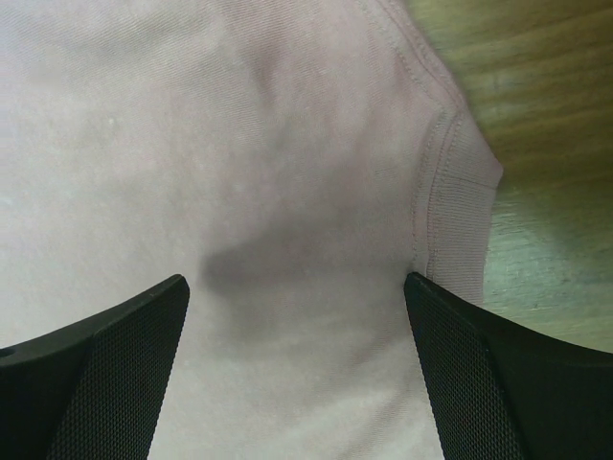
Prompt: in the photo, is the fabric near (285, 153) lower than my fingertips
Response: No.

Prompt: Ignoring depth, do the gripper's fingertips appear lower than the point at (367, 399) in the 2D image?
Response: No.

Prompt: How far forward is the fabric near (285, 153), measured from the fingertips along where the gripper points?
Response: About 1.4in along the axis.

